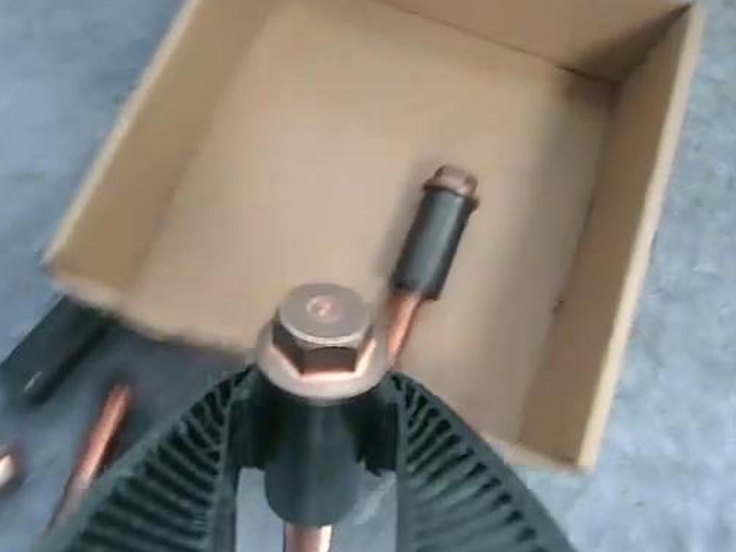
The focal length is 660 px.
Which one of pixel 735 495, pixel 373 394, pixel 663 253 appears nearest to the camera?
pixel 373 394

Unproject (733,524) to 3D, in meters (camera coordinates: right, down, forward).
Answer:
(0.118, 0.080, 0.219)

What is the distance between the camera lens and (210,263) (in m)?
0.23

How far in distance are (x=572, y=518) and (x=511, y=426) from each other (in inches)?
1.32

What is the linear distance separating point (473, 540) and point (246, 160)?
0.18 m

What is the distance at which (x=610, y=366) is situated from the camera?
0.18 m

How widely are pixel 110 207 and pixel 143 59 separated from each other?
0.09 metres

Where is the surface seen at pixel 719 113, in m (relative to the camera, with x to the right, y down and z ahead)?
(0.137, -0.064, 0.261)

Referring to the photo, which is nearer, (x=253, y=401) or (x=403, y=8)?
(x=253, y=401)

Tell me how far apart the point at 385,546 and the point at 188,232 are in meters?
0.12

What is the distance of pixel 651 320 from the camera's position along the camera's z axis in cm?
23.6

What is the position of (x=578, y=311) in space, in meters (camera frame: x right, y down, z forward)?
(0.066, 0.011, 0.211)

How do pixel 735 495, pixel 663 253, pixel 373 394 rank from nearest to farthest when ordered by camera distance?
pixel 373 394 → pixel 735 495 → pixel 663 253

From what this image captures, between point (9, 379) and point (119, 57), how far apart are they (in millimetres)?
126

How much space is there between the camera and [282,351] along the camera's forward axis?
0.10 m

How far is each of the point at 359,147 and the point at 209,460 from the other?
0.550 feet

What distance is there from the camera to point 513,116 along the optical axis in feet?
0.83

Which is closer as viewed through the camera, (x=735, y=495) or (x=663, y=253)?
(x=735, y=495)

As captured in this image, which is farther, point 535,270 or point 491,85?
point 491,85

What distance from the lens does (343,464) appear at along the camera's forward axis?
11.0 centimetres

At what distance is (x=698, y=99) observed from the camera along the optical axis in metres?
0.26

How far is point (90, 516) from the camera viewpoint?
0.08 m

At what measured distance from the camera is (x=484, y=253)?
0.775 ft
